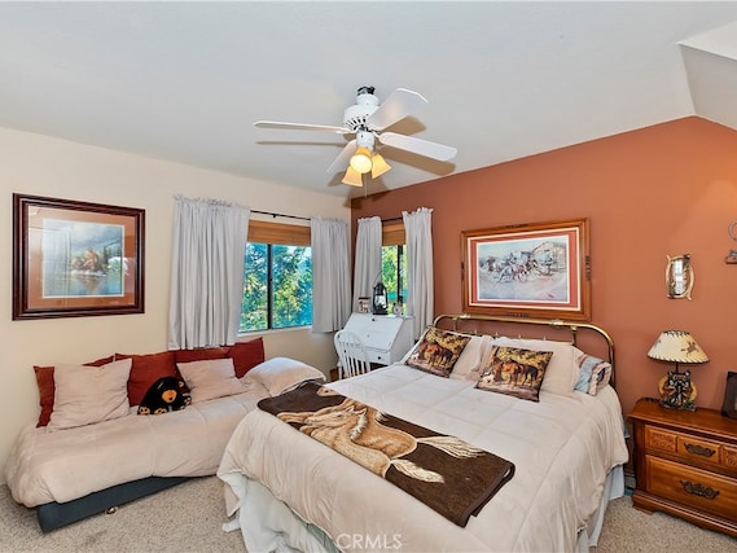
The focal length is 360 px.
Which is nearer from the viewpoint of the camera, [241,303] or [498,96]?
[498,96]

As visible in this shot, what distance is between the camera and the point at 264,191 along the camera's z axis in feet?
13.2

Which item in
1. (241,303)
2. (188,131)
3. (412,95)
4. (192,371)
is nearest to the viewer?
(412,95)

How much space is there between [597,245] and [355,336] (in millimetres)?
2302

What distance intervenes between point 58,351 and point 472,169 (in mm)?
3916

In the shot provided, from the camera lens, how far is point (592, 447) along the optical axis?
1864mm

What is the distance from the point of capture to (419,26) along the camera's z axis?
1546 millimetres

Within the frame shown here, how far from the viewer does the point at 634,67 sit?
6.05 feet

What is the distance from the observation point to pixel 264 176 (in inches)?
151

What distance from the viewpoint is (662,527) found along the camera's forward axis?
208cm

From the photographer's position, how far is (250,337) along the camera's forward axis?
155 inches

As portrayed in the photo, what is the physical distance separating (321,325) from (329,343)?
0.33m

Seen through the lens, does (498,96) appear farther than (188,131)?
No

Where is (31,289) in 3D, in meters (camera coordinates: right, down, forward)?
(-2.55, 0.10, 2.76)

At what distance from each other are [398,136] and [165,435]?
2.56m

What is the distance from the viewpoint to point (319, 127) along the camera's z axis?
1.87 metres

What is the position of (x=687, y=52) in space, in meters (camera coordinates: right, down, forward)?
(1.54, -1.08, 1.69)

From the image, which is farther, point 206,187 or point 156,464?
point 206,187

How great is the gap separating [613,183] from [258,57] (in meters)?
2.61

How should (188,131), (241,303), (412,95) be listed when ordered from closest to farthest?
(412,95)
(188,131)
(241,303)

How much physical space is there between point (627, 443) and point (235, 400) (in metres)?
3.08

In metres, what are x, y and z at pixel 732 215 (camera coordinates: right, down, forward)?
(2.33, -0.39, 2.24)

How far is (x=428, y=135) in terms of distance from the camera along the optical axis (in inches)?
107
